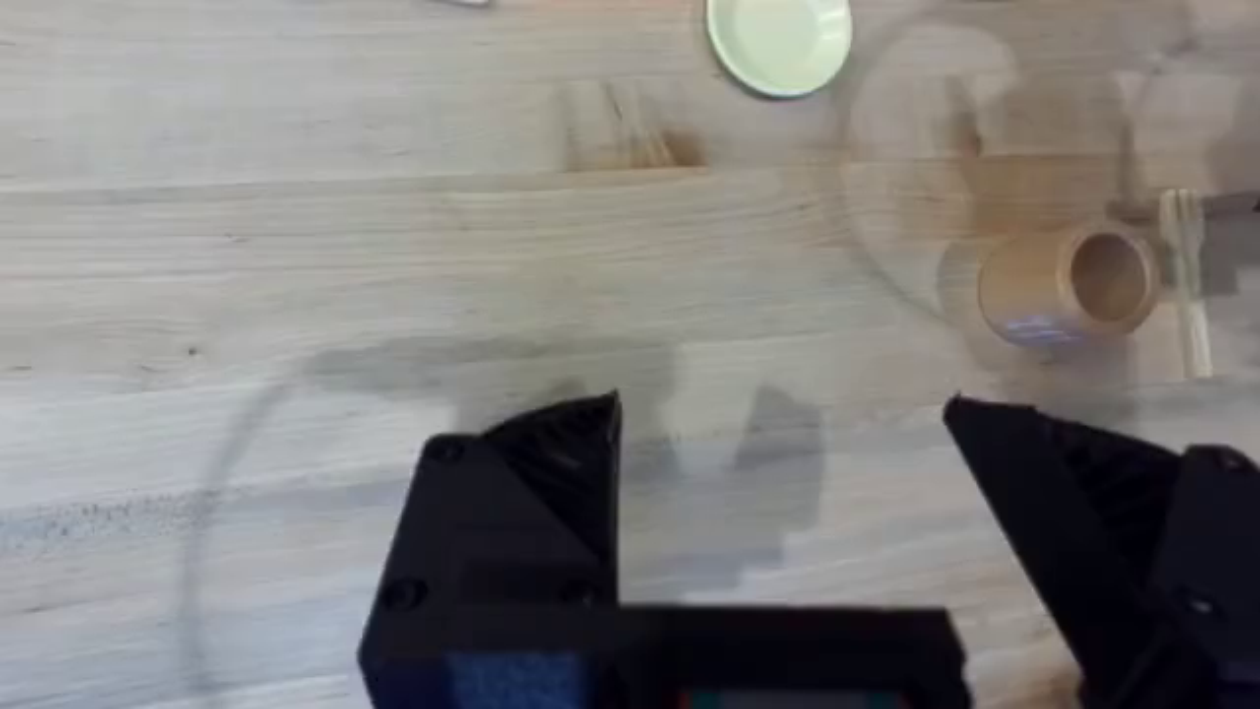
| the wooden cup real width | 2.2 inches. |
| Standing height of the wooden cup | 2.4 inches. |
